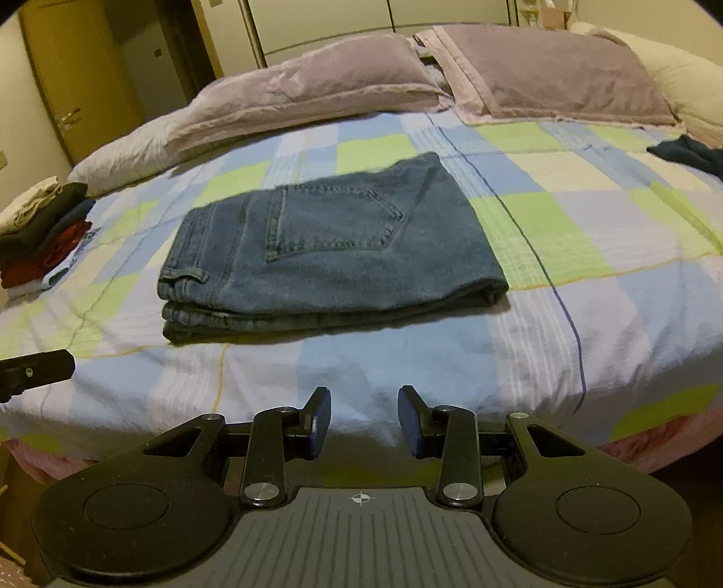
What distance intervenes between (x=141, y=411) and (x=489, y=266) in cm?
30.8

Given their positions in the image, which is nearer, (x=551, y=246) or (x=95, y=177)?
(x=551, y=246)

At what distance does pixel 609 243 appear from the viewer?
25.8 cm

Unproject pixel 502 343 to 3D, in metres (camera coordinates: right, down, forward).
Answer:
(0.102, 0.020, 0.213)

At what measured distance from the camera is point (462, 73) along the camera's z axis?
613 mm

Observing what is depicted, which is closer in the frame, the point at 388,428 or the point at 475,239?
the point at 388,428

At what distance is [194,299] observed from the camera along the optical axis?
0.268 metres

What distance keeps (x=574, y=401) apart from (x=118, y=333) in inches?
17.24

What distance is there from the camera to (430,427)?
0.297 ft

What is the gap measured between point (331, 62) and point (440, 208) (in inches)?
26.59

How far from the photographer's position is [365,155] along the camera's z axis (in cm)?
53.6

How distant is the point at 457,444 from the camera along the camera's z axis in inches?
2.90

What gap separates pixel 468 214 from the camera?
0.977ft

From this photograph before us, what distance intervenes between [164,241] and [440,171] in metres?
0.422

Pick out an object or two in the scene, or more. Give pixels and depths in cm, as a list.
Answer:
- bed [587,343]: 19.4 cm

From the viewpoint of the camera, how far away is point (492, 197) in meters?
0.357

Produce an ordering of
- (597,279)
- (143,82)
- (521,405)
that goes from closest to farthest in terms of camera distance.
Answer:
(521,405), (597,279), (143,82)

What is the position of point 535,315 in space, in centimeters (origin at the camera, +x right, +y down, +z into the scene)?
(13.4, 0.0, 22.1)
